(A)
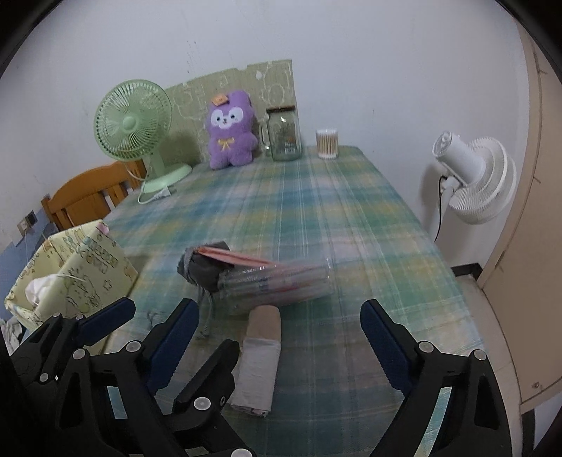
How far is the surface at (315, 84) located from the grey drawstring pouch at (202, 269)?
22.2 in.
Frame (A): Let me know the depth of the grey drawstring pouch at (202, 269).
8.3 in.
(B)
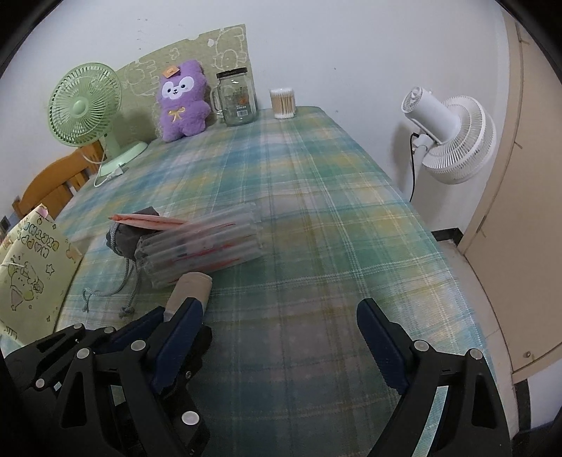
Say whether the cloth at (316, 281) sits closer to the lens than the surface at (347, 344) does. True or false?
False.
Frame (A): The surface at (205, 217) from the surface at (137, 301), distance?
7.1 in.
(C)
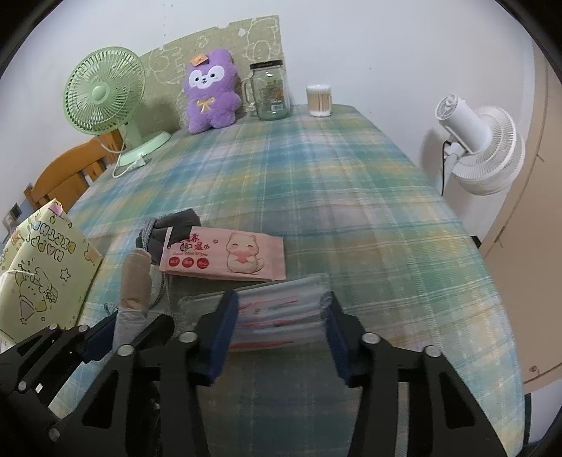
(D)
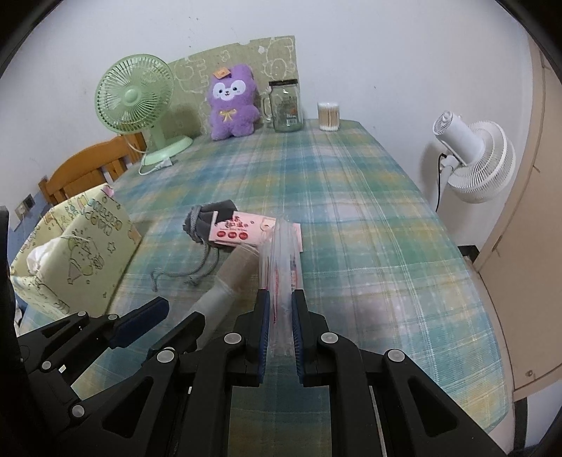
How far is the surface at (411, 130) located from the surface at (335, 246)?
24.7 in.
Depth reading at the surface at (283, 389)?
4.9 in.
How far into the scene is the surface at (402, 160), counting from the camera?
24.8 in.
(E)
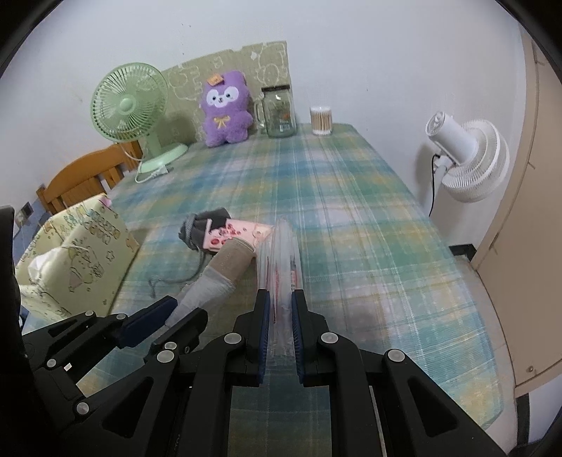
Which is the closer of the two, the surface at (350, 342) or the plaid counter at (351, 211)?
The surface at (350, 342).
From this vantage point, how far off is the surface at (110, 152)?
22.7 in.
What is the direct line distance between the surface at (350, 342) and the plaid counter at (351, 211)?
8.3 in.
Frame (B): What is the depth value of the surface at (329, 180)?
9.1 in.
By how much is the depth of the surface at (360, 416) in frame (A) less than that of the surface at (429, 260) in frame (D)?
2.8 in.
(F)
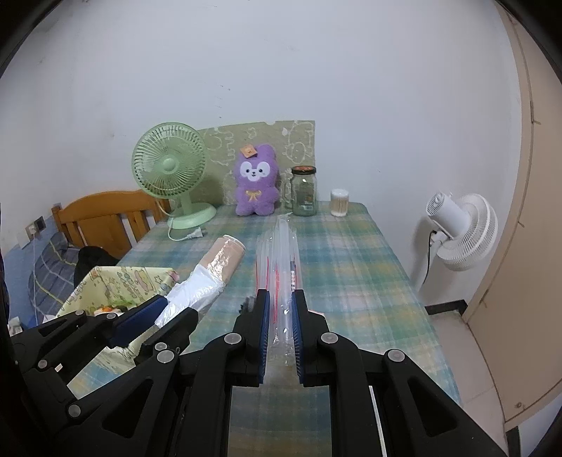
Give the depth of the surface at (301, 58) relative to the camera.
19.0 in.
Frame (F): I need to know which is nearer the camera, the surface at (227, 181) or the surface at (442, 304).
The surface at (227, 181).
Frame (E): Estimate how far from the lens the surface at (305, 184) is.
12.6 in.
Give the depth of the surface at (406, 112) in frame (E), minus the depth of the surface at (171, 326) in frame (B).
17.1 in.
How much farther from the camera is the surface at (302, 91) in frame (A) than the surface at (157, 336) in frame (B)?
16.6 in.
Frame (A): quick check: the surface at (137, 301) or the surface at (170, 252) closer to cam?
The surface at (137, 301).
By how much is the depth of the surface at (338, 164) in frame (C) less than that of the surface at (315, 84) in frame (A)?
8.8 in.
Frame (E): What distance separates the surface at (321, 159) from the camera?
15.0 in.
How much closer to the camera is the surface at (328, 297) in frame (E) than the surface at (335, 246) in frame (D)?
1.2 in.
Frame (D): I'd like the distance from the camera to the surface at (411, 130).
21.5 in.
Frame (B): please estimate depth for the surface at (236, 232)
6.0 in.
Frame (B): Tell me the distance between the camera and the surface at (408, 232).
6.5 in.
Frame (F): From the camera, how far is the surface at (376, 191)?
27.4 in.
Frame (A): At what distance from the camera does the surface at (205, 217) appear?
13.8 in.
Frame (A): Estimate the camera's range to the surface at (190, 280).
8.7 in.
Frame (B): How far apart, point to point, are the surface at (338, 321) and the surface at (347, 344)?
0.6 in.
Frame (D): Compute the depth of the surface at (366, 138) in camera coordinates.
16.9 in.
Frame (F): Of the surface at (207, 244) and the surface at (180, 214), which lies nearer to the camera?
The surface at (207, 244).
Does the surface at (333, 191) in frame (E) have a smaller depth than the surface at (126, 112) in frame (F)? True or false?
True.
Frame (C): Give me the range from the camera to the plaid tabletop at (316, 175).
9.4 in.
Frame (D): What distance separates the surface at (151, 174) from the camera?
17.3 in.
